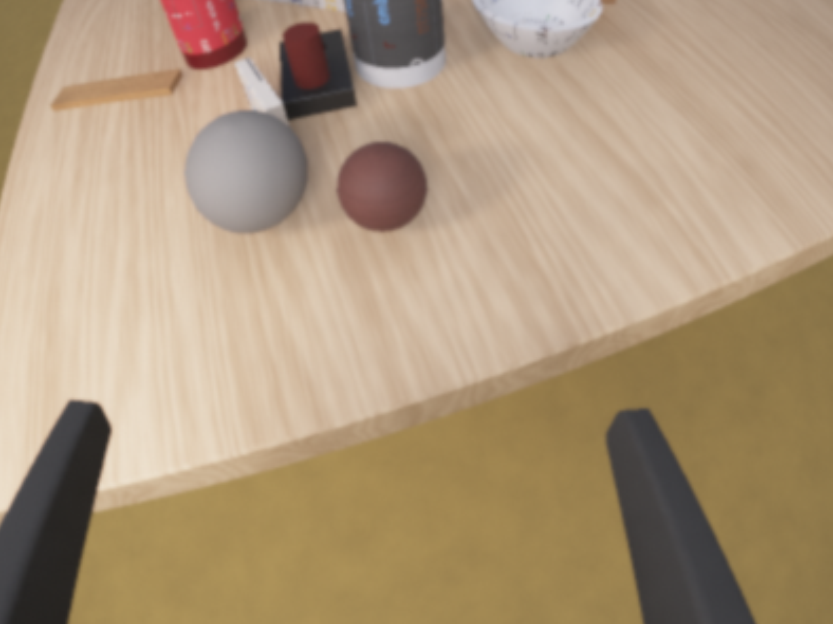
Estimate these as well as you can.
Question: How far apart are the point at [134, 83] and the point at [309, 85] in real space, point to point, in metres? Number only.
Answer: 0.152

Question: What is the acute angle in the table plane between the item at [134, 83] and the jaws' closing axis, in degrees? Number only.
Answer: 7

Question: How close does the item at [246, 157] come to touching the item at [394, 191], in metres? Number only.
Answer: 0.015

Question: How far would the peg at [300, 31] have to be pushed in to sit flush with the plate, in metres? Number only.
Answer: 0.035

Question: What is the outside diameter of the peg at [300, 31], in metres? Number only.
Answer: 0.022

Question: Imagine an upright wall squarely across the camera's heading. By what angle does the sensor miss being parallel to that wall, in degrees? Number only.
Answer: 59

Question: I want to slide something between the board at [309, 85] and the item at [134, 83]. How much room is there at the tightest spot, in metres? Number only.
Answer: 0.077

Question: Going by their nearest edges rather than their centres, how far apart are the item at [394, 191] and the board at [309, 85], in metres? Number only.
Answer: 0.071

